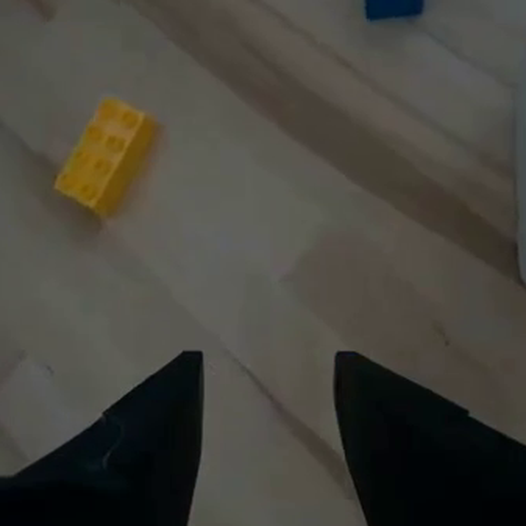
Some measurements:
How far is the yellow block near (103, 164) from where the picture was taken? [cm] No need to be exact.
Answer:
29 cm
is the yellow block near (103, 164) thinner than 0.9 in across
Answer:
no
